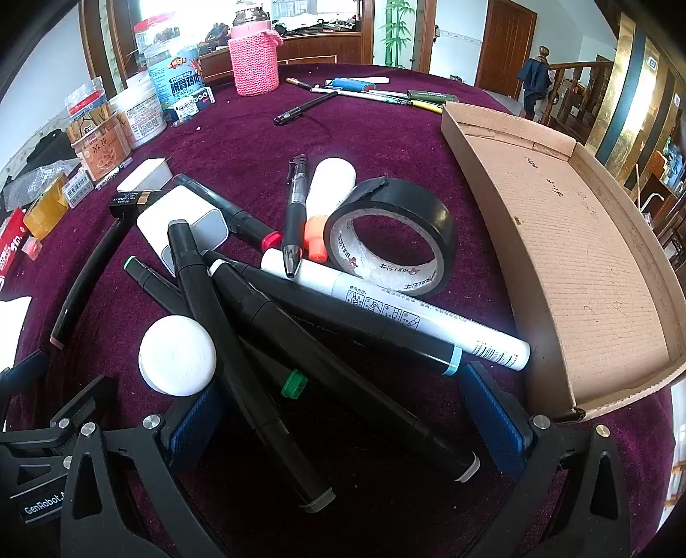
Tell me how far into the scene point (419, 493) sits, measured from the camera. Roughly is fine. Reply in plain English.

In camera coordinates, point (419, 493) has a depth of 82mm.

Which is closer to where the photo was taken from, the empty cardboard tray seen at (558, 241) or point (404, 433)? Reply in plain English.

Between the empty cardboard tray seen at (558, 241) and point (404, 433), the one that comes first in depth is point (404, 433).

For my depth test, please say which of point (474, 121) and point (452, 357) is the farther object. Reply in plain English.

Between point (474, 121) and point (452, 357), the one lying at greater depth is point (474, 121).

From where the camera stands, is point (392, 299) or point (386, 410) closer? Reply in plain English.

Of point (392, 299) and point (386, 410), the one in front from the camera's view is point (386, 410).

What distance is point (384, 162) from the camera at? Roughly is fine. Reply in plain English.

The camera depth at point (384, 162) is 204mm.

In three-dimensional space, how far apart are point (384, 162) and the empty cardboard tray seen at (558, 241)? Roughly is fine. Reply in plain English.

Taking depth into account, point (384, 162) and the empty cardboard tray seen at (558, 241) are 156mm apart.

